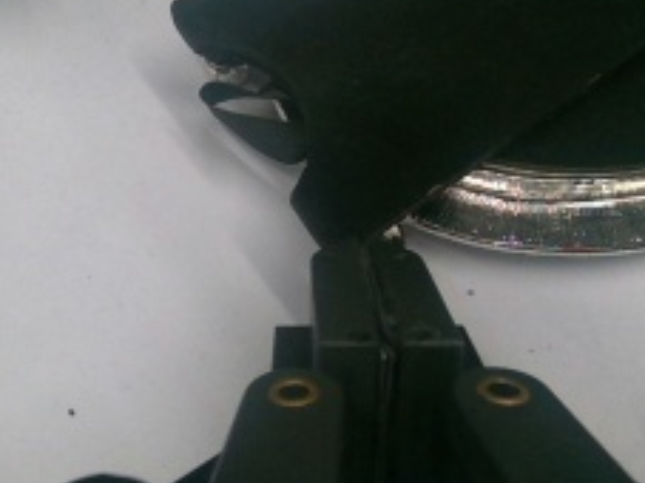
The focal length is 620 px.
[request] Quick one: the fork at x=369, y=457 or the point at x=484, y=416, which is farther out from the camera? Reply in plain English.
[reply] I can't tell, because I don't see any fork.
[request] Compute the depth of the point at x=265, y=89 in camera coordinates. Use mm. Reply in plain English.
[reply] From where the picture was taken, the point at x=265, y=89 is about 130 mm away.
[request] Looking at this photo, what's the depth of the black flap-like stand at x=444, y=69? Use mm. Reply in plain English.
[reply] Looking through the camera, the black flap-like stand at x=444, y=69 is about 131 mm away.
